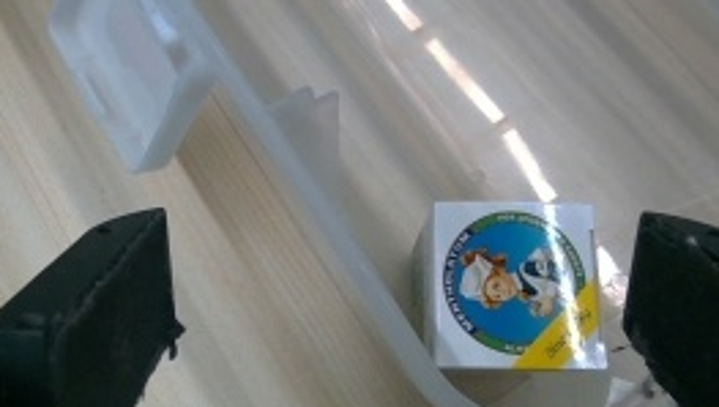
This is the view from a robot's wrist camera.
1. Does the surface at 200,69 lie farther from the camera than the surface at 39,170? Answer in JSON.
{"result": false}
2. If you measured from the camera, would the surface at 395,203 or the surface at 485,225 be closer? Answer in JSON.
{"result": "surface at 485,225"}
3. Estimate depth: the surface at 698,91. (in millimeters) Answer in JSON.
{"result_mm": 255}
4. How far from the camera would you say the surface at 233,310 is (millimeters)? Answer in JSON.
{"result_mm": 220}
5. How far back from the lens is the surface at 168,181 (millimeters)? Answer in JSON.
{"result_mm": 236}
